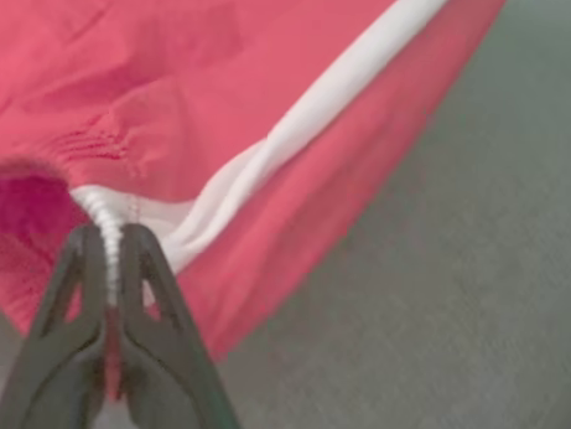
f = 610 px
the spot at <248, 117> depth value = 6 inches.
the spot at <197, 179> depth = 5 inches.
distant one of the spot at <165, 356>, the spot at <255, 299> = The spot at <255, 299>.
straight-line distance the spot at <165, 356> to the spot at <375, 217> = 7 inches.
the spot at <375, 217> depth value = 10 inches.
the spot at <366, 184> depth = 6 inches.
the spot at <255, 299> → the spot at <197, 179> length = 1 inch.
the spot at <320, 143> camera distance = 6 inches.
